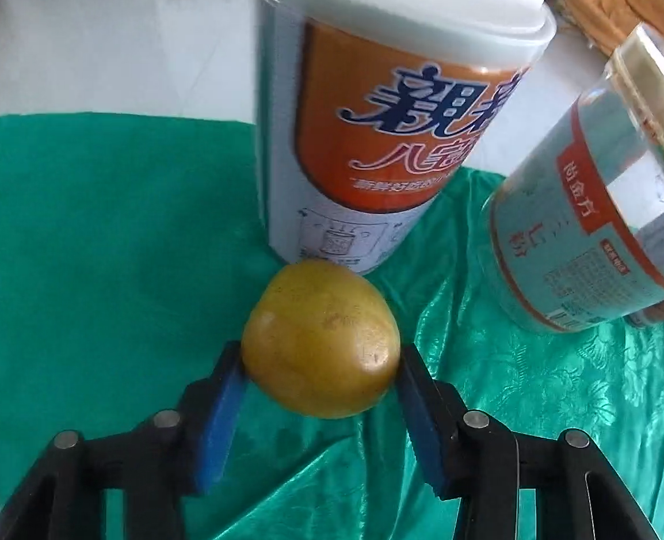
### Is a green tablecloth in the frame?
Yes

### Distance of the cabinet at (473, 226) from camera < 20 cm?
Cabinet not found

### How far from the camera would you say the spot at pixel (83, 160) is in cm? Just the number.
12.7

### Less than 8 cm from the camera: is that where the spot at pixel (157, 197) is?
No

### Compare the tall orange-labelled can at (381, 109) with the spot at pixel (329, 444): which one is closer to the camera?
tall orange-labelled can at (381, 109)

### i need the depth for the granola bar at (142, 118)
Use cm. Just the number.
No granola bar visible

